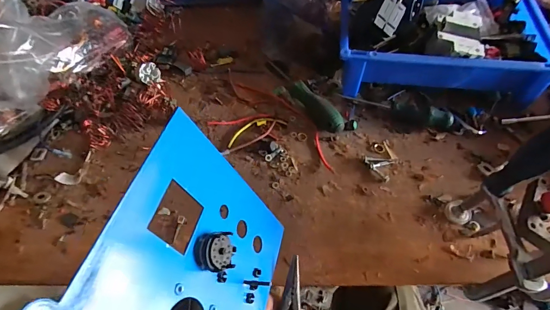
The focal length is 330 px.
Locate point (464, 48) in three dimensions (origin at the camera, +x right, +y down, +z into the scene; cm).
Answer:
(25.8, -14.4, 45.3)

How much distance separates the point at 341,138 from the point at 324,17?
242 millimetres

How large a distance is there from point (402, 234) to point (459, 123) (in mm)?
206

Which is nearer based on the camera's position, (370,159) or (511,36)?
(370,159)

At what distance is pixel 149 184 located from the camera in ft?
0.627

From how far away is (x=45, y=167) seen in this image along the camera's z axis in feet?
1.589

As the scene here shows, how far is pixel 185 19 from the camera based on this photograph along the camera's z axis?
68.6 centimetres

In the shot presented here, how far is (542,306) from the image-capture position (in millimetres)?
1031

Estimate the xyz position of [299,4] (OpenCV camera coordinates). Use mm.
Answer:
(41, -254, 561)

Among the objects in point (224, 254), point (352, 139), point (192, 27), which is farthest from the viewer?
point (192, 27)

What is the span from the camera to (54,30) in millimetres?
498

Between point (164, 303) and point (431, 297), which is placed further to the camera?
point (431, 297)

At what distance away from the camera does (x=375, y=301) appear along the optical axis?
0.526 m

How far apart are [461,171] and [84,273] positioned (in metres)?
0.461

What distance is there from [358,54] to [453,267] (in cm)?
29.7

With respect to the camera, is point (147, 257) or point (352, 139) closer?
point (147, 257)

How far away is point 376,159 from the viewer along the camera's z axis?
1.511 ft

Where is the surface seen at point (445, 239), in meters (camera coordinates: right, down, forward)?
(0.207, 0.103, 0.404)

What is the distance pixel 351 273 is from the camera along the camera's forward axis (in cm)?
39.1

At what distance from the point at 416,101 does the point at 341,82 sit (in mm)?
120

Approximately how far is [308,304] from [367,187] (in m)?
0.733

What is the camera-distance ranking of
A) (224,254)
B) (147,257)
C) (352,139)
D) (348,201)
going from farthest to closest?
(352,139)
(348,201)
(224,254)
(147,257)

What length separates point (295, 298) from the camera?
0.917ft
